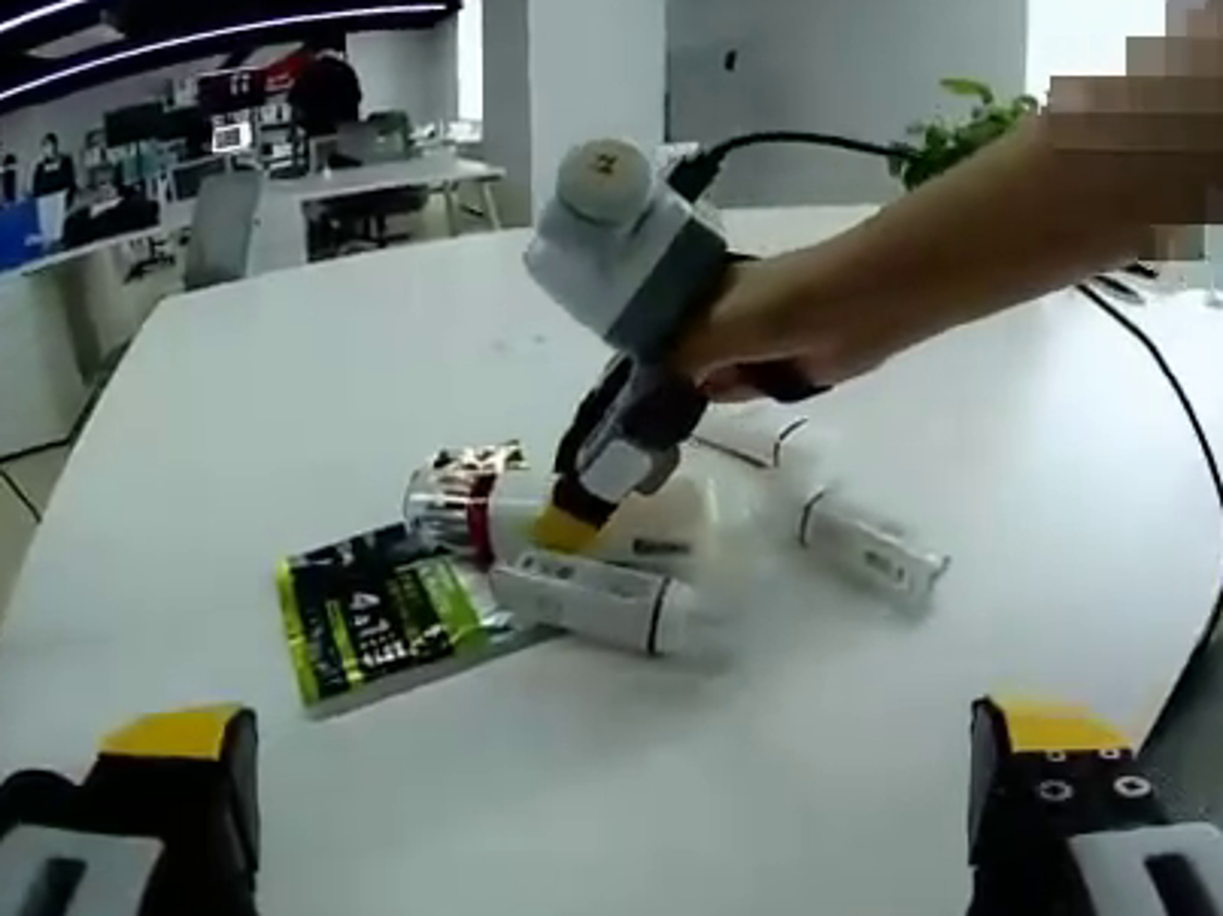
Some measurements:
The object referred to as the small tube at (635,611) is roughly eleven centimetres long.
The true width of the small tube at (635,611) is four centimetres.
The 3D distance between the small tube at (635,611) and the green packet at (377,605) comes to fourteen centimetres.
